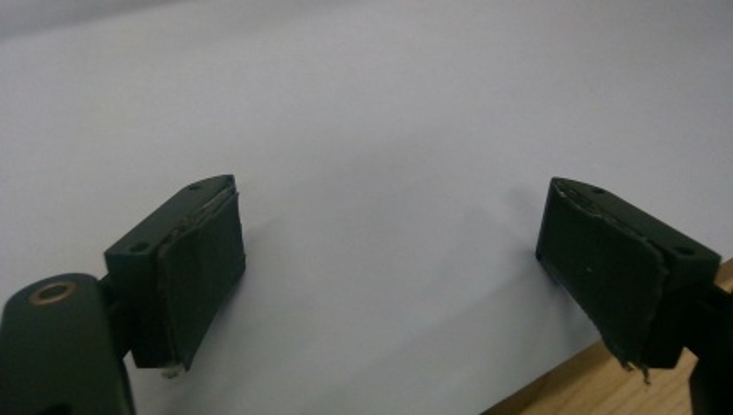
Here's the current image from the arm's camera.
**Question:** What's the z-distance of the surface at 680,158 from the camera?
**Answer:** approx. 124 millimetres

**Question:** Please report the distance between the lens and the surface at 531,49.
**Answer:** approx. 156 millimetres

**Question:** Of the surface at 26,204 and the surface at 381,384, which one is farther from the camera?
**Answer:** the surface at 26,204

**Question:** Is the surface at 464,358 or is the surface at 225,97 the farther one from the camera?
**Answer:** the surface at 225,97

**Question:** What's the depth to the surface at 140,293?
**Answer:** approx. 57 millimetres

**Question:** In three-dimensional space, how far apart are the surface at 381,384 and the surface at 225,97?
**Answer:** approx. 110 millimetres

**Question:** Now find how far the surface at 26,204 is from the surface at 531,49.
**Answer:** approx. 187 millimetres

